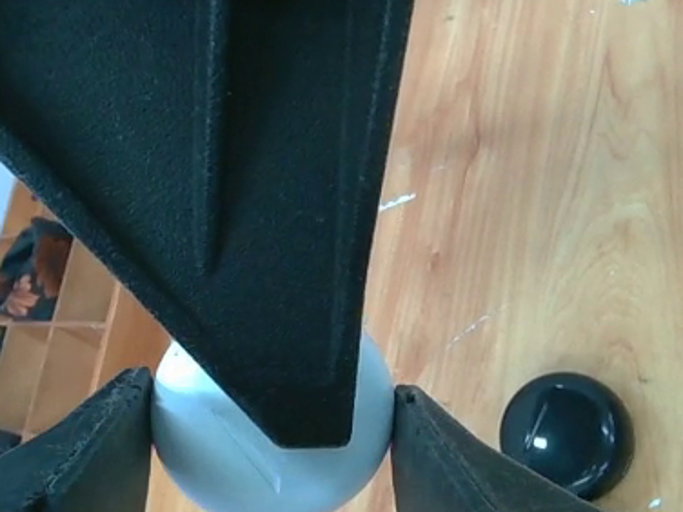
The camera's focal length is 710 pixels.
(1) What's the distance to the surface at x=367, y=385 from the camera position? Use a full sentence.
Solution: From the viewpoint of this photo, the surface at x=367, y=385 is 13.4 cm away.
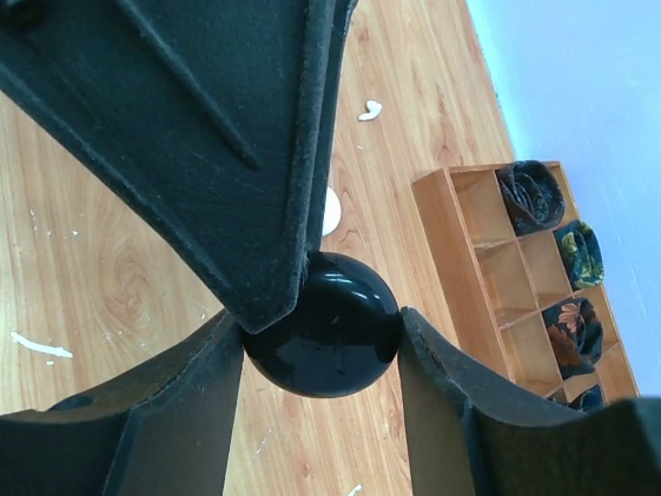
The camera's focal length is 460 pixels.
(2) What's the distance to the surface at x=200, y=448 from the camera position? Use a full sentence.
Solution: From the viewpoint of this photo, the surface at x=200, y=448 is 9.4 cm away.
